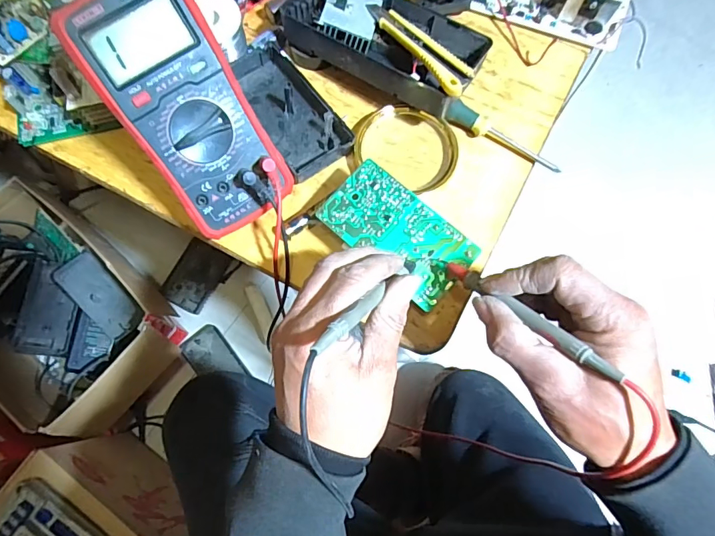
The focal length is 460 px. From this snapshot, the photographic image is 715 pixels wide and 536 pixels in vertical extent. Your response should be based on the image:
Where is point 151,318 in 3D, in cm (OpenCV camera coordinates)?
(-33.4, 8.2, 72.0)

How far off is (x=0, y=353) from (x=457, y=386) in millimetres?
758

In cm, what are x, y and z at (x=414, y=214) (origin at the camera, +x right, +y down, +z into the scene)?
(4.3, -4.1, 35.5)

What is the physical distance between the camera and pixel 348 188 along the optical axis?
1.182 ft

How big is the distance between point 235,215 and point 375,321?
0.153 metres

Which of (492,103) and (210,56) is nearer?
(210,56)

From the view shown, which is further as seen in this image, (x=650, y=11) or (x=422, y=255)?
(x=650, y=11)

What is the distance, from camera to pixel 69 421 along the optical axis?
2.181 ft

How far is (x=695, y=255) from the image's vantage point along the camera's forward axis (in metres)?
0.984

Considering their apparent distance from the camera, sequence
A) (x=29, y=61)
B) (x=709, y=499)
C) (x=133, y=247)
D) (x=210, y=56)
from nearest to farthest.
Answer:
1. (x=709, y=499)
2. (x=210, y=56)
3. (x=29, y=61)
4. (x=133, y=247)

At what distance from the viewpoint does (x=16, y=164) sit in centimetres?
82.0

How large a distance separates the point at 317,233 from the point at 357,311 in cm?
14.2

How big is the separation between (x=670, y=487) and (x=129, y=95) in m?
0.405

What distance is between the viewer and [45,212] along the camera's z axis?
2.625 feet

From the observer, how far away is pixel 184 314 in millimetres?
890

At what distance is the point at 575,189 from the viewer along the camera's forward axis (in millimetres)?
1094

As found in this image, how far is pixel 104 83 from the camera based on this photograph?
0.981 ft

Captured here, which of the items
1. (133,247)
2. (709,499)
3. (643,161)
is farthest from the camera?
(643,161)

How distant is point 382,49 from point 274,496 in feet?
1.177

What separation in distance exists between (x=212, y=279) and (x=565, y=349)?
77.8 cm

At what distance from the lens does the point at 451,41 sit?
0.403 meters

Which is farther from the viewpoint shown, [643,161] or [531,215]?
[531,215]

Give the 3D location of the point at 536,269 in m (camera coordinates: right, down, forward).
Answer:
(0.104, 0.001, 0.272)
